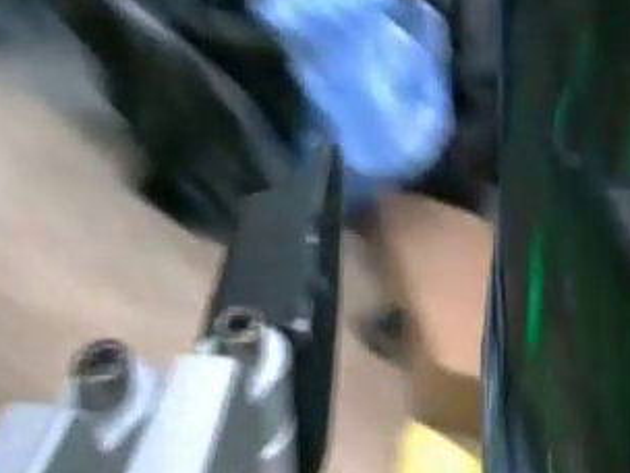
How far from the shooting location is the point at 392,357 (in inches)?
30.11

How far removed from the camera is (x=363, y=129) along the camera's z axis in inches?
33.16

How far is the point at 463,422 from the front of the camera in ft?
2.339

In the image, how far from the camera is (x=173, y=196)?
78.3 cm

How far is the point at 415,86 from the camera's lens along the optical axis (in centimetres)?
83.9

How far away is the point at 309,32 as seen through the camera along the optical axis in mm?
853
